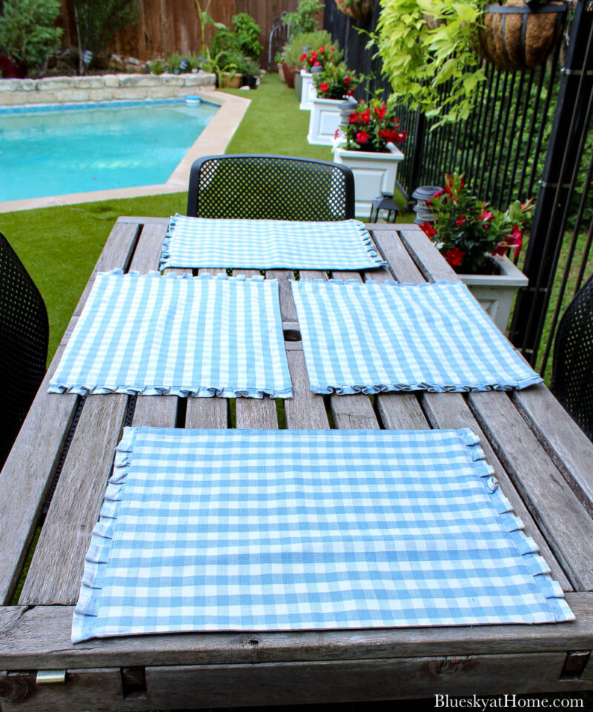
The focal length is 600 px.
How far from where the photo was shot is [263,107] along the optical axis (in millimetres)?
8383

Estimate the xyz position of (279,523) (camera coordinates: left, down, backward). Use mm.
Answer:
(24, 226, -814)

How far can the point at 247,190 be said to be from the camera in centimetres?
246

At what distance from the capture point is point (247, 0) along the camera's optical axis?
11.2 meters

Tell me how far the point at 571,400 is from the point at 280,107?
25.8ft

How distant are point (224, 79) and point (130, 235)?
919cm

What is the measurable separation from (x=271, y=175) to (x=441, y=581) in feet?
6.61

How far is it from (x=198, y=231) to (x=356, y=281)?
0.58m

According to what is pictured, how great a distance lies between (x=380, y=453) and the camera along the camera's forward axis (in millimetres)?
977

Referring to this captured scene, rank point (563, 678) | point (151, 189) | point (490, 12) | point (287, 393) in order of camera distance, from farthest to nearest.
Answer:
point (151, 189), point (490, 12), point (287, 393), point (563, 678)

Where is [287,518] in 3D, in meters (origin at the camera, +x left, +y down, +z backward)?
(0.01, 0.22, -0.83)

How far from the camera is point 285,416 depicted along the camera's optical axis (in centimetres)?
109

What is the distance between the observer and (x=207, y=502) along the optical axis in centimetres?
84

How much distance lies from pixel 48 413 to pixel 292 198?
168 centimetres

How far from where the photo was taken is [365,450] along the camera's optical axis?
980 mm

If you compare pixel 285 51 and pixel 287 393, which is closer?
pixel 287 393

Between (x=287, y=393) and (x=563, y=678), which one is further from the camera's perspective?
(x=287, y=393)

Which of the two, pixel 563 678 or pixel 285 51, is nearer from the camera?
pixel 563 678

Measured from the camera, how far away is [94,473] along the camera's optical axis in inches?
35.7

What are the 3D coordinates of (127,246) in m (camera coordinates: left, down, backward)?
(0.49, -0.32, -1.75)

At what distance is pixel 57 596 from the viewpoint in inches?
27.8

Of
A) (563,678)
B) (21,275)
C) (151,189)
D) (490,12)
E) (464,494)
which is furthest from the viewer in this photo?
(151,189)

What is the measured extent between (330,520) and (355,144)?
4.06 m
